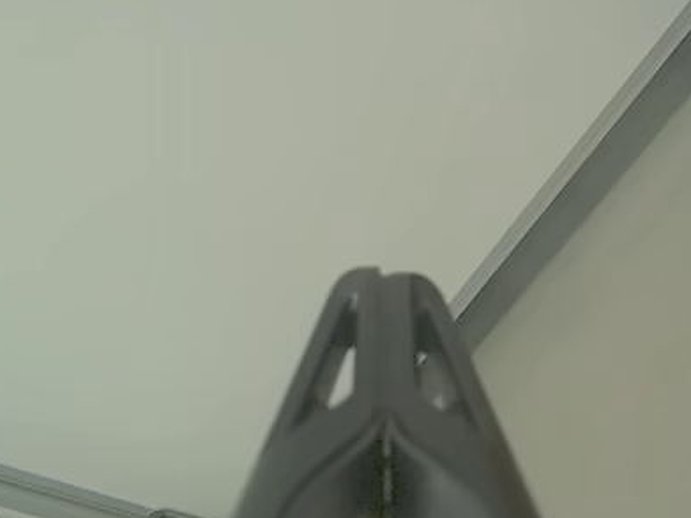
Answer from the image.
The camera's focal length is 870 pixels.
Need the closer of point (121, 248) and point (667, 382) to the camera.
Answer: point (667, 382)
Depth reading at point (322, 80) in centimetres?
Answer: 80.6
In this picture, how far from the camera is point (640, 55) in centimetres?
Answer: 80.6
